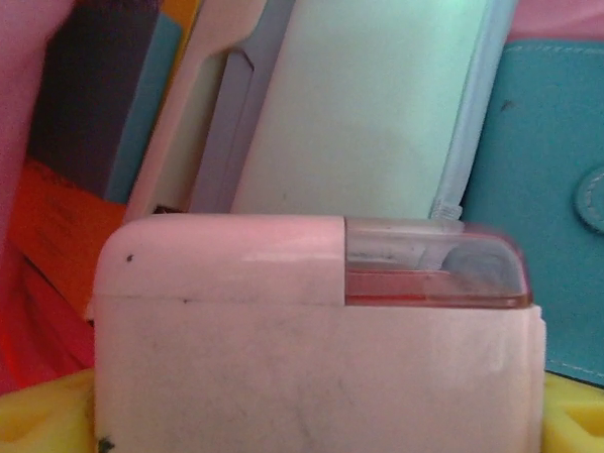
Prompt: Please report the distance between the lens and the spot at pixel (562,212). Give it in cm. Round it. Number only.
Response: 12

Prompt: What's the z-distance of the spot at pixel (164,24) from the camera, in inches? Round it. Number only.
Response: 7

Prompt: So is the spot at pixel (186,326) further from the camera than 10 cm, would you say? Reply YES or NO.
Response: NO

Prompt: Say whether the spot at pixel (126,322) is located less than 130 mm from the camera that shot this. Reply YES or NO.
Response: YES

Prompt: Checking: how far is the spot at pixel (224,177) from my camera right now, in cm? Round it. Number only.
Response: 17

